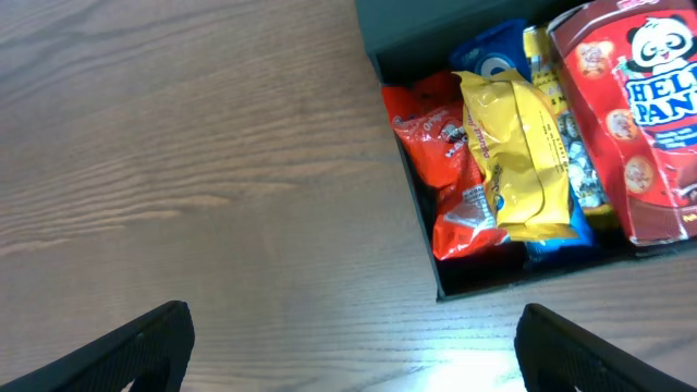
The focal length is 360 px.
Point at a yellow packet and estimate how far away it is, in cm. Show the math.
Position in the image: (516, 146)
Edge pixels: (494, 76), (545, 238)
Span in the image = sqrt((545 - 494)^2 + (238 - 76)^2) = 170 px
Real span: about 10.2 cm
Distance = focal length * real span / span in the image = 360 * 10.2 / 170 = 21.6 cm
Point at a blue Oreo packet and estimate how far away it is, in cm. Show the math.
Position in the image: (492, 53)
Edge pixels: (454, 50), (523, 50)
Span in the image = 523 - 454 = 69 px
Real span: about 4.9 cm
Distance = focal length * real span / span in the image = 360 * 4.9 / 69 = 25.6 cm
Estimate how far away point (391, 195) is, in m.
0.322
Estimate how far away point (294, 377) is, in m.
0.335
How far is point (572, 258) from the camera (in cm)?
23.2
